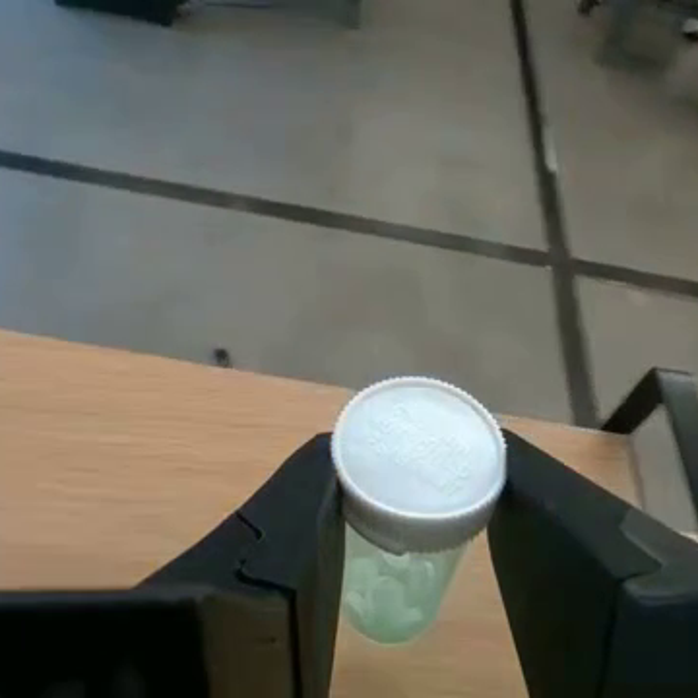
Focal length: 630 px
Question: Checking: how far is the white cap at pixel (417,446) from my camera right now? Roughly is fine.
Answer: Close to 0.09 m.

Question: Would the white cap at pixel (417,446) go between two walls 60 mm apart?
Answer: yes

